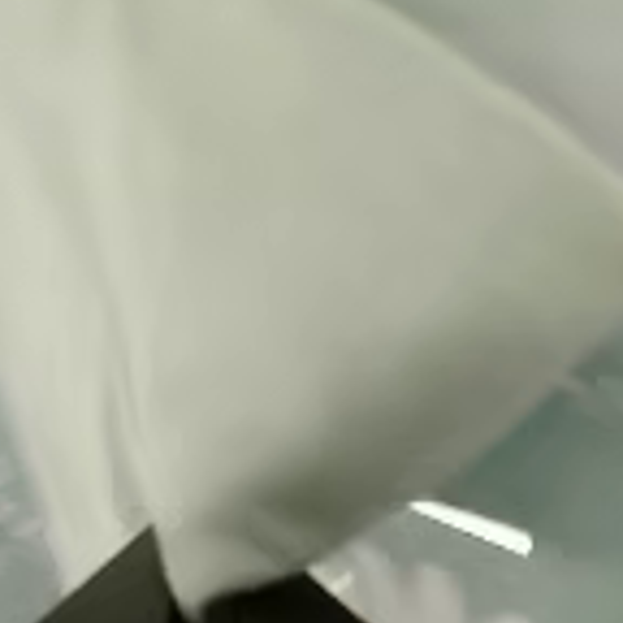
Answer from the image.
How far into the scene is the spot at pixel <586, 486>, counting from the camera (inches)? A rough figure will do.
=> Maybe 8 in.
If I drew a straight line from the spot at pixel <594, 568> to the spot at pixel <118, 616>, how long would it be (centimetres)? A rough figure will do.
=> roughly 11 cm
